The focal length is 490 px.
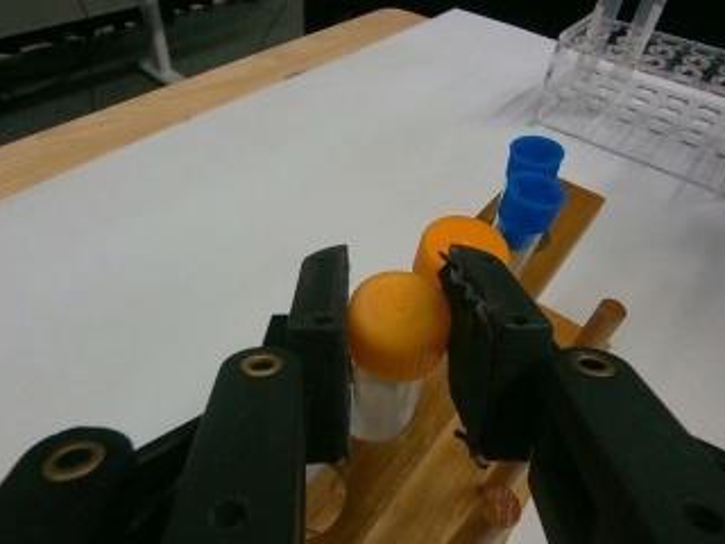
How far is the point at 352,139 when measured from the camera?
381 millimetres

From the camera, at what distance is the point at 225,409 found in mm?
61

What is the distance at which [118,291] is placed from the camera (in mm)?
258

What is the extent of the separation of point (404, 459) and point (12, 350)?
207 mm

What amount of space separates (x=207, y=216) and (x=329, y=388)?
252 mm

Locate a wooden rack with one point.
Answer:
[424, 470]

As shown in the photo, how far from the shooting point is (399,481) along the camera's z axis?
118 millimetres

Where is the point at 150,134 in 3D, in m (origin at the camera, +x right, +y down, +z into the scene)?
(-0.175, -0.113, 0.401)

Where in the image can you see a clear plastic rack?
(678, 96)

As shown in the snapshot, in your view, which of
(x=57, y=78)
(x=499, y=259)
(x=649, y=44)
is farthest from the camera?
(x=57, y=78)

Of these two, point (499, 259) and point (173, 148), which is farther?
point (173, 148)

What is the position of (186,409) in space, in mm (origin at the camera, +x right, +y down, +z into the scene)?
(-77, 60, 213)

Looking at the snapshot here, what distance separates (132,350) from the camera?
23.3cm

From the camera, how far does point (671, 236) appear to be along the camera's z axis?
32.5cm

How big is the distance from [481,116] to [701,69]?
0.155 meters

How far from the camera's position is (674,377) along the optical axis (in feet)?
0.807

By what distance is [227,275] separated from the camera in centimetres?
27.1

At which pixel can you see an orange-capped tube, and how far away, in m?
[397, 341], 0.086 m

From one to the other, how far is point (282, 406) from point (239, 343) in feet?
0.613

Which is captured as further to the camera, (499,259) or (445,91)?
(445,91)
